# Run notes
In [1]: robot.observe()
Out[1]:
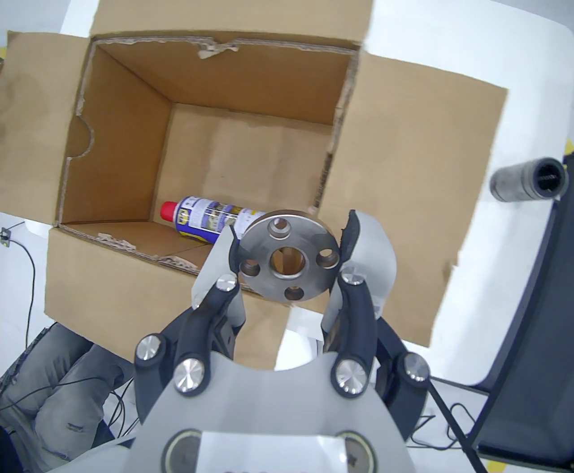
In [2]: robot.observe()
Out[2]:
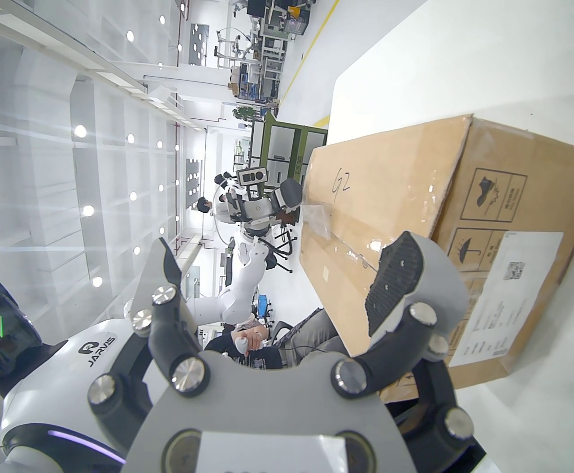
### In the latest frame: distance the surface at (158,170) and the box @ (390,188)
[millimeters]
6988 mm

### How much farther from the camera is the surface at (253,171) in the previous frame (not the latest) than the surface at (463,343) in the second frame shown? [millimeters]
178 mm

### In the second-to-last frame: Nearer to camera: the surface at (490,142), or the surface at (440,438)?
the surface at (490,142)

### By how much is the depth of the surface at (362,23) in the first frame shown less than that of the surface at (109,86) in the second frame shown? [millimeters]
4027 mm

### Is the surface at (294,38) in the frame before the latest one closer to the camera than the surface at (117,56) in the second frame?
yep

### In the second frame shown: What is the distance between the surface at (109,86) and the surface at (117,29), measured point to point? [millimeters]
1124 mm

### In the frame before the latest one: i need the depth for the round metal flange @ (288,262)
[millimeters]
115 mm

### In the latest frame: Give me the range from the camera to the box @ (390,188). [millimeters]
177 mm

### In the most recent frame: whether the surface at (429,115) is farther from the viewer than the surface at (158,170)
nope

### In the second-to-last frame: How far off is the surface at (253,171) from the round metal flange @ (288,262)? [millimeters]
267 mm

